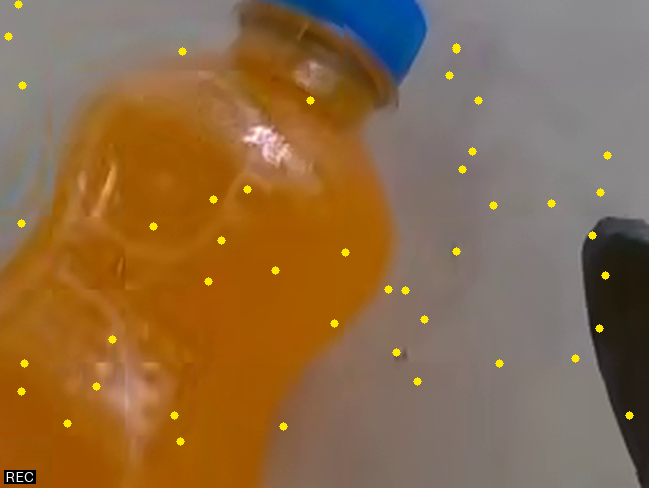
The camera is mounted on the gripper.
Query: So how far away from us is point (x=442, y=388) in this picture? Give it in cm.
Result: 14.6
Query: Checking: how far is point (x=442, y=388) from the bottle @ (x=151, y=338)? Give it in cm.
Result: 5.0
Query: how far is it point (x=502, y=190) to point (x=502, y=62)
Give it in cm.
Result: 2.4
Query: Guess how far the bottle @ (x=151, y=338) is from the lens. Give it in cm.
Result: 12.1
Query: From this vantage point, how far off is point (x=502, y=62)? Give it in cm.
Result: 16.2
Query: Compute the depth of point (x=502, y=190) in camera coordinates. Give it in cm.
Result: 15.5
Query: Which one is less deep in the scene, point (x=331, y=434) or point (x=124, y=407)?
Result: point (x=124, y=407)
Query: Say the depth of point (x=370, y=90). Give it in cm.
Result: 13.8
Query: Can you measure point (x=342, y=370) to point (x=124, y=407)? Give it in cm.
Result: 4.5
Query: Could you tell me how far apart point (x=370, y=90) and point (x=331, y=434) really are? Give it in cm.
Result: 5.5
